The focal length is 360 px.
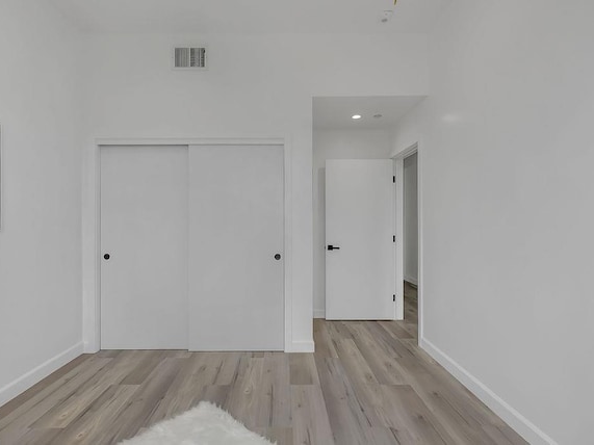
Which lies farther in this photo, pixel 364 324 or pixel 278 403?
pixel 364 324

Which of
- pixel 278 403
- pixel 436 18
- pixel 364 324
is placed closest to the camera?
pixel 278 403

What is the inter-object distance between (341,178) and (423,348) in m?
2.12

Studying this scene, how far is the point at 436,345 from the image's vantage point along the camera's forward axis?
3231 millimetres

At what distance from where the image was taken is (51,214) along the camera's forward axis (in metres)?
2.84

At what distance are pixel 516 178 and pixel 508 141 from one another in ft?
0.79

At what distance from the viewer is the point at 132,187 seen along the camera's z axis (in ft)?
11.1

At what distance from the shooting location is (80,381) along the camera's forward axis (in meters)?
2.68

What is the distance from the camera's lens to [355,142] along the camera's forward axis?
4616mm

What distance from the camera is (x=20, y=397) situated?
2.41 metres

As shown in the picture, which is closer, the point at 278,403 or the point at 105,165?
the point at 278,403

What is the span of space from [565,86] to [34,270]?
3516 mm

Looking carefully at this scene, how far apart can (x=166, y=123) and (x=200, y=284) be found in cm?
154

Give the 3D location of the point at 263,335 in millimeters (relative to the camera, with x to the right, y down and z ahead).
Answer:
(-316, 1061, 3381)

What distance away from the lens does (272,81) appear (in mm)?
3359

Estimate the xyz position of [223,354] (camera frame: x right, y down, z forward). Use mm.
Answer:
(-685, 1216, 3311)

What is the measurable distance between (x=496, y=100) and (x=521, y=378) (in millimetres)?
1683

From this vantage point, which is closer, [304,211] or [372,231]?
[304,211]

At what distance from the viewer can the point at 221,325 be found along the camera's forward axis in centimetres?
336

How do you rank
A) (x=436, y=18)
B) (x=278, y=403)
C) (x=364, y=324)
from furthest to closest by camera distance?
(x=364, y=324) > (x=436, y=18) > (x=278, y=403)

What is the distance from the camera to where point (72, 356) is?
311 cm

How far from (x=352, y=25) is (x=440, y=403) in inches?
122

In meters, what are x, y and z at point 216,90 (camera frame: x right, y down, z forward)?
(-0.75, -1.23, 3.35)
